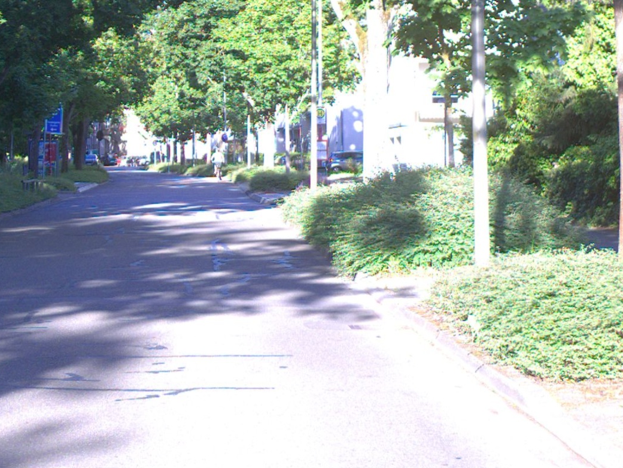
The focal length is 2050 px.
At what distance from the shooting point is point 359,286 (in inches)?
938

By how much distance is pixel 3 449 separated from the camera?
35.9 feet

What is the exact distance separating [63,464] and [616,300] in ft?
16.8

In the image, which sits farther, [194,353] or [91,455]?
[194,353]

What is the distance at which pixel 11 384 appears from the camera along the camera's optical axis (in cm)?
1405

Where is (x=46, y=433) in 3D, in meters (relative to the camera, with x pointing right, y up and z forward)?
(-1.49, -1.11, 11.51)

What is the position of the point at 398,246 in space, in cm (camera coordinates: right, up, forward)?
(107, -15, 2524)

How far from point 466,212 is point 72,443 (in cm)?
1470

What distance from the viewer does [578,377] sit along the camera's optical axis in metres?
13.2

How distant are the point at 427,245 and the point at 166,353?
370 inches

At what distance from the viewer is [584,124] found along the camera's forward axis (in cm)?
4243

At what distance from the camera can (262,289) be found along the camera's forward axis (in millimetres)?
23256

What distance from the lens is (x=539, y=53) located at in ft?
96.5

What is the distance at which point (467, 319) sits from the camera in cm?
1775

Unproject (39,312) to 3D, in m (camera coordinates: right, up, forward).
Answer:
(-2.59, -0.74, 19.49)

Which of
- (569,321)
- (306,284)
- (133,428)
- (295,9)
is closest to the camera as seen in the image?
(133,428)

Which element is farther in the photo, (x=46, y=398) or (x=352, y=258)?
(x=352, y=258)

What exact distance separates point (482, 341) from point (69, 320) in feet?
14.7

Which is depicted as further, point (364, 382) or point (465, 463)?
point (364, 382)

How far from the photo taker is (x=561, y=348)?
45.5ft

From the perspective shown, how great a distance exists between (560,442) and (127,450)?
2405 mm

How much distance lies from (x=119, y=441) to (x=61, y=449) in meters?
0.41

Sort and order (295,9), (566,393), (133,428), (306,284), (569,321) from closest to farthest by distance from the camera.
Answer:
(133,428) → (566,393) → (569,321) → (306,284) → (295,9)
